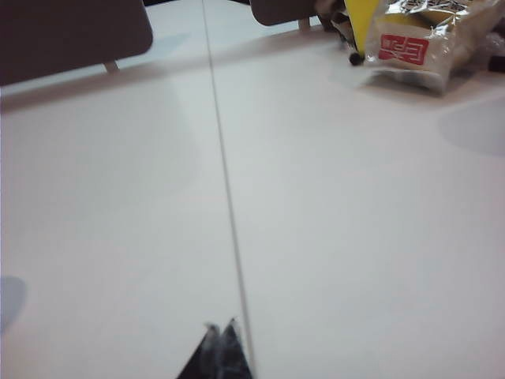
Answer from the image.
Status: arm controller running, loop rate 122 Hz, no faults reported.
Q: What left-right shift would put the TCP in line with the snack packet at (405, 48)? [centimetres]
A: right by 17.2 cm
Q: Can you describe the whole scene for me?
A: A mostly empty white surface with a thin seam running along it fills the view. Dark panels stand along the far edge, and a shiny packet with a red label sits at the top right next to something yellow. A blurry dark shape pokes in at the bottom edge.
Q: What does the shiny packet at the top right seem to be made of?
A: Shiny plastic or foil
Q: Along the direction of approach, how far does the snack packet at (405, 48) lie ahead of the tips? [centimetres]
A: approx. 38.0 cm
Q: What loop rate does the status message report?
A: 122 Hz
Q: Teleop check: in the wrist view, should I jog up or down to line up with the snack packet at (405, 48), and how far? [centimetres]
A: up by 0.2 cm
